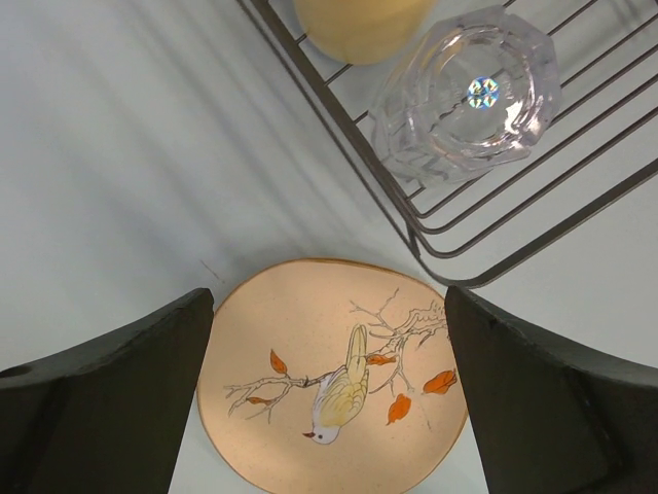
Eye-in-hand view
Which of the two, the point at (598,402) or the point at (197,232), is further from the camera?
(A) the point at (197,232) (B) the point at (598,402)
A
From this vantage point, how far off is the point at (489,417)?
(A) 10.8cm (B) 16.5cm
A
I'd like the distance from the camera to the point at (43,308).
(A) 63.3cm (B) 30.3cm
B
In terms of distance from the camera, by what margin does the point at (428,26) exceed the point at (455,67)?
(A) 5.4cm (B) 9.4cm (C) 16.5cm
B
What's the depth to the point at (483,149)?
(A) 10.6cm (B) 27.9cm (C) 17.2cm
C
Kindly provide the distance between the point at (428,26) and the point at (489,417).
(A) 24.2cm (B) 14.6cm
A
